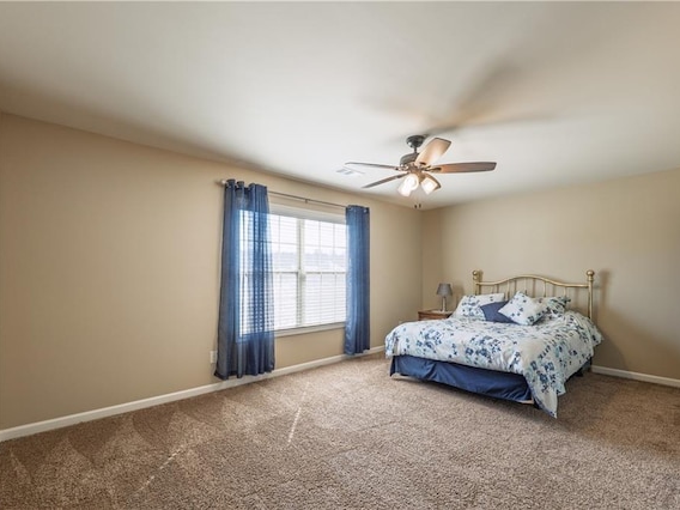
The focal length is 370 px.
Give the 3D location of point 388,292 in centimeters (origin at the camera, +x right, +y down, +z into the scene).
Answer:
(77, 60, 582)

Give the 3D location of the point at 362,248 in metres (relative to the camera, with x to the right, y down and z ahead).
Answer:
(0.32, -0.10, 5.30)

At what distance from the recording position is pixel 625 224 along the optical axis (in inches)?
172

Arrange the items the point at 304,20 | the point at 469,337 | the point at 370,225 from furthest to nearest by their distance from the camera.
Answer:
1. the point at 370,225
2. the point at 469,337
3. the point at 304,20

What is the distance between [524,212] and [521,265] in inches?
29.8

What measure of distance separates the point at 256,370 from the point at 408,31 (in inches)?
136

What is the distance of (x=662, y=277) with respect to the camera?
162 inches

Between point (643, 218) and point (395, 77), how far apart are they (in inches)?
151

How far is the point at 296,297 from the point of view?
4.65 m

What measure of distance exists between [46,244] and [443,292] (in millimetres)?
4890

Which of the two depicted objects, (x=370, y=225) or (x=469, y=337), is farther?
(x=370, y=225)

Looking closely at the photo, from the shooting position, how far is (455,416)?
10.4 ft

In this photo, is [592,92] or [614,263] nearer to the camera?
[592,92]

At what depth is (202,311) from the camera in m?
3.75

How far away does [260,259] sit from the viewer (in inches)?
160

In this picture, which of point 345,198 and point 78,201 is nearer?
point 78,201

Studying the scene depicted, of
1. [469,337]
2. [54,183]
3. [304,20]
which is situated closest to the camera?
[304,20]

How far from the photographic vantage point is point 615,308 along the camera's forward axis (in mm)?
4422

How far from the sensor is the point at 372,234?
5615mm

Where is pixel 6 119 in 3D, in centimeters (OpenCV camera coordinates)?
(-251, -102, 275)

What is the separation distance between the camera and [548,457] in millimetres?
2450

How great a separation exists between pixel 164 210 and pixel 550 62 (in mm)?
3291

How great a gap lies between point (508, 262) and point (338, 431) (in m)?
3.76
